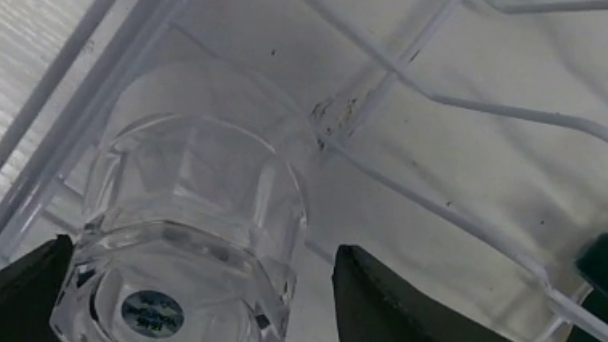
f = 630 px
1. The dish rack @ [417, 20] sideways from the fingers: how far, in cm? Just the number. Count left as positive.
-6.6
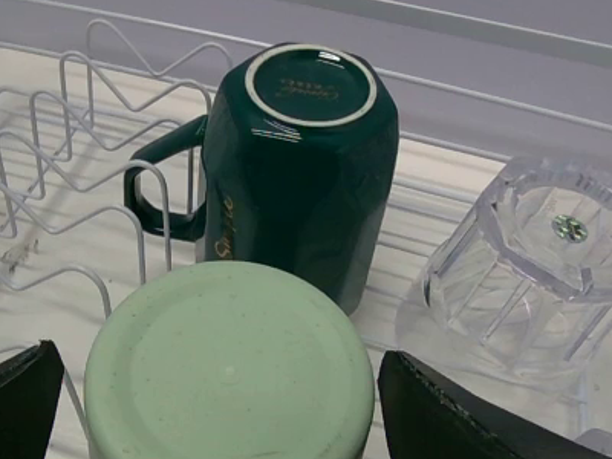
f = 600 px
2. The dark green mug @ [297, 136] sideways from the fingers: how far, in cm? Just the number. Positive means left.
-2.3
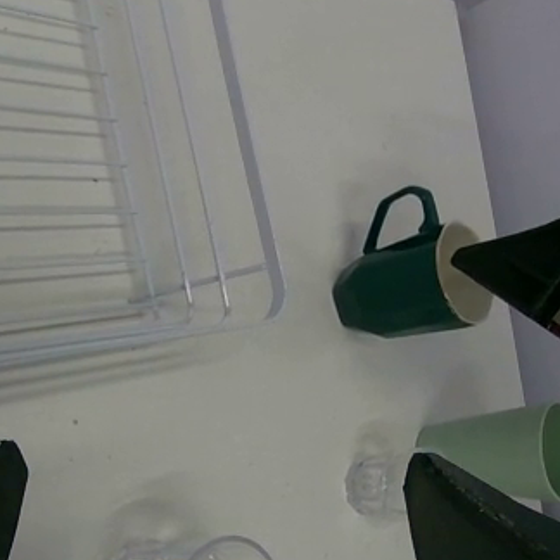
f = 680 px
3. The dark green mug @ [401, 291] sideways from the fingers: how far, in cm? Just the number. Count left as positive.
-12.9
